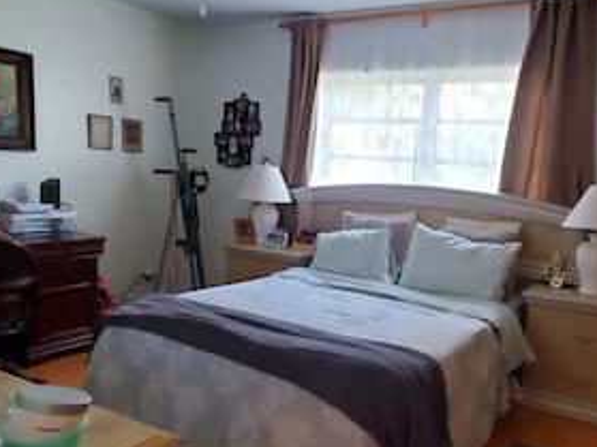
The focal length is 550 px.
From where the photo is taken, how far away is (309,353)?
1.93m

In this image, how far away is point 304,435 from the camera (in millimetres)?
1840

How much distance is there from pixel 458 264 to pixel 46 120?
281 centimetres

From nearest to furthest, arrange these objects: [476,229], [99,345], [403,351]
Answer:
[403,351] < [99,345] < [476,229]

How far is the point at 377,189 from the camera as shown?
12.2ft

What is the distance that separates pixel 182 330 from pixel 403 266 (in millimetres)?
1526

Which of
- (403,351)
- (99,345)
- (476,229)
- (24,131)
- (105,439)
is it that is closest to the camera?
(105,439)

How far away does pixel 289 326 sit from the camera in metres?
2.23

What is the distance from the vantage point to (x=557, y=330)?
268 centimetres

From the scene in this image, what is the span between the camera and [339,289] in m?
2.97

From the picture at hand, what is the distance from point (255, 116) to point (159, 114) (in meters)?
0.80

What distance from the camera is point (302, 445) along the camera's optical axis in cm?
185

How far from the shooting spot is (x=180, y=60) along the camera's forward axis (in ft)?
15.6

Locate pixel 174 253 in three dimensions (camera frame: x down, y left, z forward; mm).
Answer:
(266, 992, 4842)

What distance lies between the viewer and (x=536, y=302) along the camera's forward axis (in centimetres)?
273

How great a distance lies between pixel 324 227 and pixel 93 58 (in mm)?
1950

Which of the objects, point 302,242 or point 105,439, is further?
point 302,242

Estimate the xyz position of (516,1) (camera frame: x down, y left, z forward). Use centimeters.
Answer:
(-131, -130, 319)

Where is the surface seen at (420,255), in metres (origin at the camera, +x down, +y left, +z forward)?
(0.19, -0.71, 3.08)

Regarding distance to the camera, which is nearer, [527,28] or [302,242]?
[527,28]

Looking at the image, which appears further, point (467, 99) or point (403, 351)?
point (467, 99)

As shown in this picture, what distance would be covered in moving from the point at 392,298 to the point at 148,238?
8.34ft

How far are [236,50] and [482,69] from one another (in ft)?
6.61
